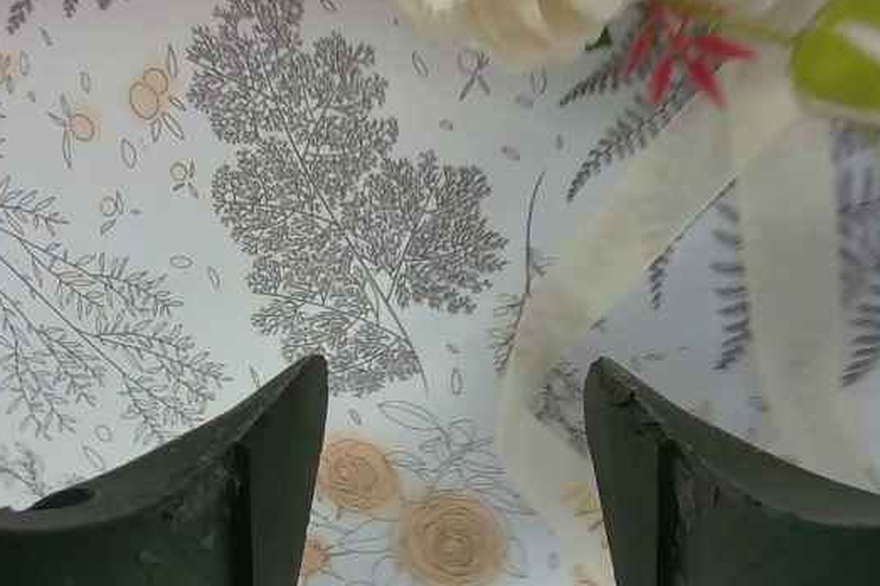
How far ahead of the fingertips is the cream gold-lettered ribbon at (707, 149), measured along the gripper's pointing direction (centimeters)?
Approximately 7.4 cm.
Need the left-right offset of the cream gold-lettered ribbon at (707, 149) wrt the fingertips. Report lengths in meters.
Right 0.075 m.
